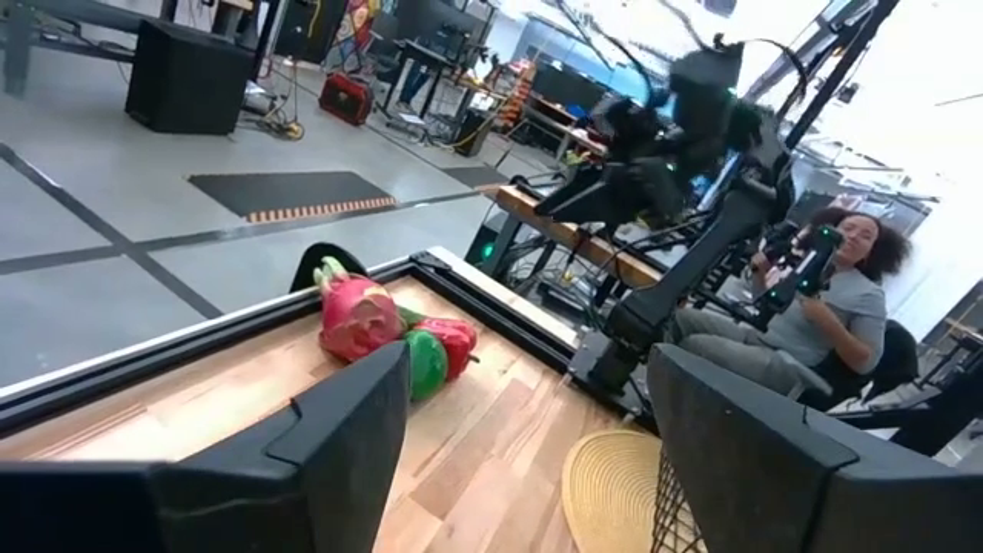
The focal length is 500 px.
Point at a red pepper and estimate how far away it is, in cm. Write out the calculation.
Pixel: (455, 332)
Edge pixels: (438, 318), (466, 363)
Span in the image = √((466 − 438)² + (363 − 318)²) = 53 px
Actual span ≈ 6.8 cm
Distance = focal length × actual span ÷ span in the image = 500 × 6.8 ÷ 53 = 64.2 cm
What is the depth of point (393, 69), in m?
5.51
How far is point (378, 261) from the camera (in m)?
2.80
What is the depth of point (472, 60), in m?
5.31
